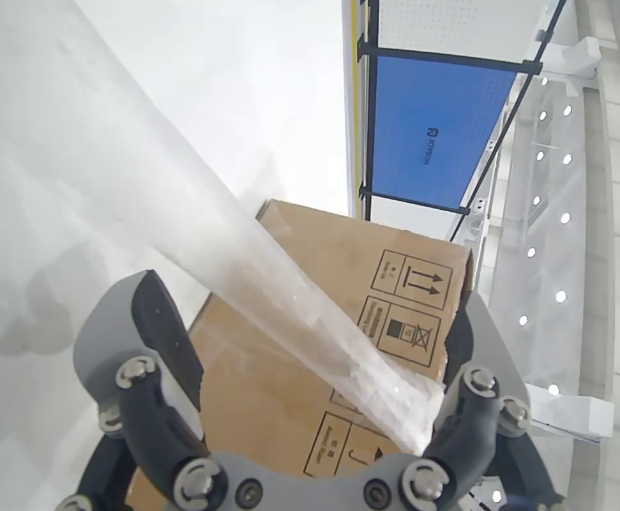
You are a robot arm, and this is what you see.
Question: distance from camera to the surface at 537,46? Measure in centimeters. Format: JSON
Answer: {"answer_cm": 171}

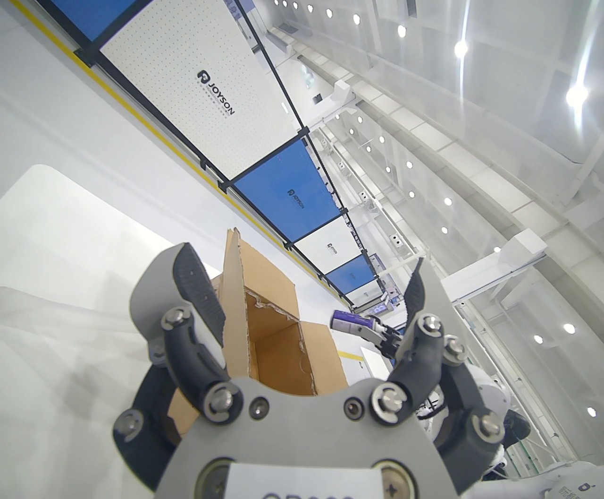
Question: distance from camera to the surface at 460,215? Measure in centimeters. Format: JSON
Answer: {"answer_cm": 770}

